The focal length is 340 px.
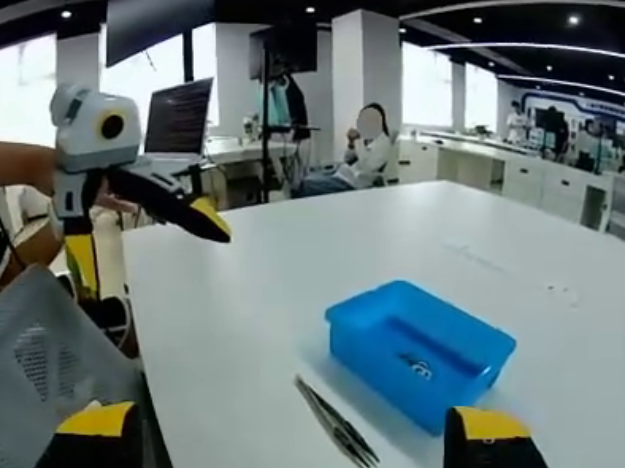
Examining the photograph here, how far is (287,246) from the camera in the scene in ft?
2.047

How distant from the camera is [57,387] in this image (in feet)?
0.621

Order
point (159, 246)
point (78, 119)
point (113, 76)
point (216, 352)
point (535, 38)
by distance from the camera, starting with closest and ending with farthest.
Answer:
point (78, 119) → point (216, 352) → point (159, 246) → point (113, 76) → point (535, 38)

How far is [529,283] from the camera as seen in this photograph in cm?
48.7

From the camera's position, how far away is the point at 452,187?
1.166 metres

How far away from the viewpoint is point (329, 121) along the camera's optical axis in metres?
4.556

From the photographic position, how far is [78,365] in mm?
228

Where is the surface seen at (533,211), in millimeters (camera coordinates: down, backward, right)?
(-87, -928, 726)

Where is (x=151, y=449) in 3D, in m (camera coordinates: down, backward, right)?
(0.191, -0.228, -0.143)

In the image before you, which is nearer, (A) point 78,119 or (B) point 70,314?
(A) point 78,119

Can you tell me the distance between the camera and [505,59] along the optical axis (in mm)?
4840

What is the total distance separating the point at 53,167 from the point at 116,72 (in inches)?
164.41

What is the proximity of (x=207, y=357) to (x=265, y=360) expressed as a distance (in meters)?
0.064

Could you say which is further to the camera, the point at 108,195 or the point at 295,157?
the point at 295,157

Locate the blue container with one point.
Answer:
[419, 346]

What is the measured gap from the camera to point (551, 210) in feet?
6.912

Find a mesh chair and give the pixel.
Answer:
[10,398]

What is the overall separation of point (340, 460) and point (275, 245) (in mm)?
451

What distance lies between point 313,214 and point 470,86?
5.969 m
